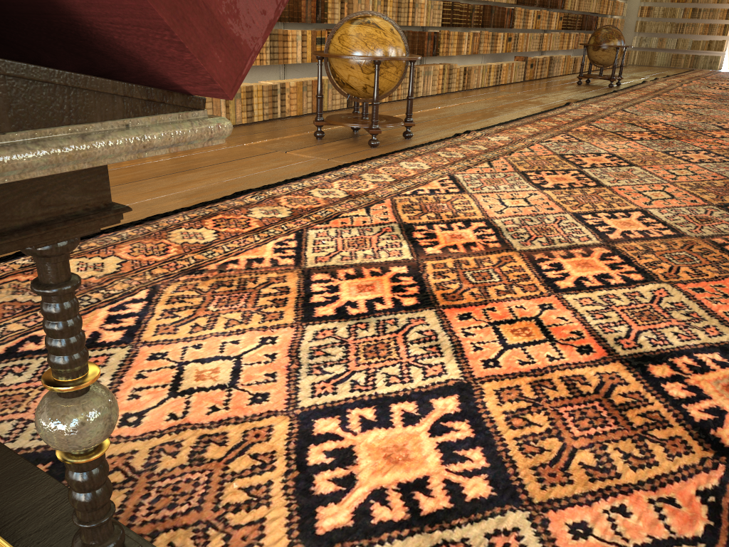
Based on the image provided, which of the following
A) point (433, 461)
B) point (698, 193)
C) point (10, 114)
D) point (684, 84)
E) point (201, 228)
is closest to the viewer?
point (10, 114)

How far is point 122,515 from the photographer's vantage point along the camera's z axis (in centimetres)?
181

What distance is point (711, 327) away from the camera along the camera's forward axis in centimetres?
310

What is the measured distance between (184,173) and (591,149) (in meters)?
4.71

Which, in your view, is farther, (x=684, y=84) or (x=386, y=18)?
(x=684, y=84)

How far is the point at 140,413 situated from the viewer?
7.41ft

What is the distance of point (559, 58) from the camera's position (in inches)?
715

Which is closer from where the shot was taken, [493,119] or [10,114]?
[10,114]

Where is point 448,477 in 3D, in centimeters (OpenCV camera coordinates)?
(27, 61, 201)

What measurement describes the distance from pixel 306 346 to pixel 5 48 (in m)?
1.74

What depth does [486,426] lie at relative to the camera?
2.26m

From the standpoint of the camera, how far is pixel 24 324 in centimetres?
286

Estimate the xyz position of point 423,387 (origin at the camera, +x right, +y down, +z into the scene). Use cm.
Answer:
(23, 40, 249)

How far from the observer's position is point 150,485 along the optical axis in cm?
192

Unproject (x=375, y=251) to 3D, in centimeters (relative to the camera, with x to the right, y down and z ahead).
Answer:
(7, -21, 394)

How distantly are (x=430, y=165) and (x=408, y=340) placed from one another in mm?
3794

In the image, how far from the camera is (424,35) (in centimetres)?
1237

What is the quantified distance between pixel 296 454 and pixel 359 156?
16.6ft

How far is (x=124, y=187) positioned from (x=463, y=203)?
278cm

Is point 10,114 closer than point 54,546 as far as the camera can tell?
Yes

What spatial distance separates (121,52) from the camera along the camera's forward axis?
105 centimetres

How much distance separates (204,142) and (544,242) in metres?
3.46

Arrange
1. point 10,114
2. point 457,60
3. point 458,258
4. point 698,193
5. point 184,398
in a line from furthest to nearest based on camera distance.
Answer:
point 457,60
point 698,193
point 458,258
point 184,398
point 10,114
